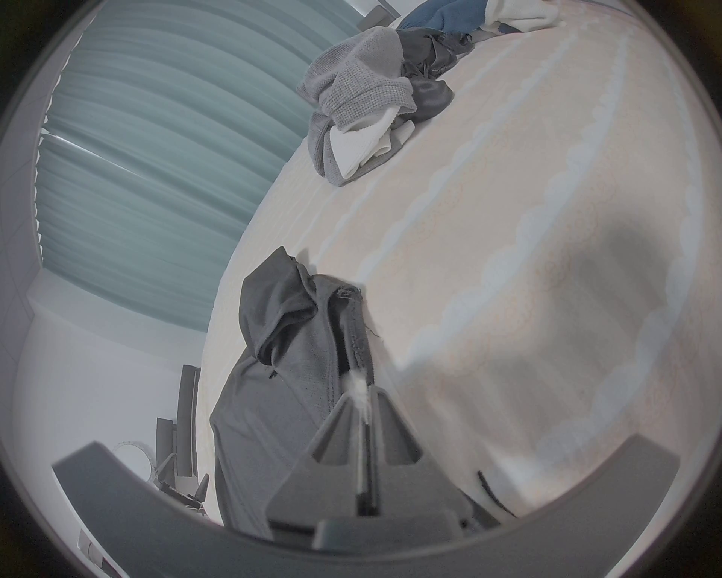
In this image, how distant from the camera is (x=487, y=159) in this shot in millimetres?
103

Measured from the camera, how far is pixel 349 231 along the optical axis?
18.9cm

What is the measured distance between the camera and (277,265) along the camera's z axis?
0.19 metres

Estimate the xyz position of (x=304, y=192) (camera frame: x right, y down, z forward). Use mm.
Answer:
(-114, -196, 363)

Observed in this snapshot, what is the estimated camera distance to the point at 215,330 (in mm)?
708

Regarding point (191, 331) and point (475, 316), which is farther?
point (191, 331)

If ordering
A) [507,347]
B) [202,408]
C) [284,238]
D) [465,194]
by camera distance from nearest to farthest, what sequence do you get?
[507,347], [465,194], [284,238], [202,408]

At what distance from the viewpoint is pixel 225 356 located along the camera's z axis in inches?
16.87

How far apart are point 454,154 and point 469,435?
182 mm

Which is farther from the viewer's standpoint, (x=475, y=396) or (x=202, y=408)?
(x=202, y=408)

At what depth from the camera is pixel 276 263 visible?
0.633 feet

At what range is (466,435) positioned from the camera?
6.8 centimetres

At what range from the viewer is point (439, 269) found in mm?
109

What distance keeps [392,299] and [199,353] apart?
2.69m

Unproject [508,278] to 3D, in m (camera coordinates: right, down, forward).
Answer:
(0.071, -0.005, 0.080)

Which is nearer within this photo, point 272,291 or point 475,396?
point 475,396

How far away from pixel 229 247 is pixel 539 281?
5.987 feet

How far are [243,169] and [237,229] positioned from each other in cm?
47.1

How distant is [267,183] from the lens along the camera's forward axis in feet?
3.93

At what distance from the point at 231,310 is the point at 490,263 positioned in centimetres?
63.9

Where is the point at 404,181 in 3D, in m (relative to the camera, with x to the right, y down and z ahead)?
(0.038, -0.094, 0.155)

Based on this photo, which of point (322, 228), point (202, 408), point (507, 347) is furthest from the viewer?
point (202, 408)

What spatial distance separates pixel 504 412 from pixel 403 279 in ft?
0.30
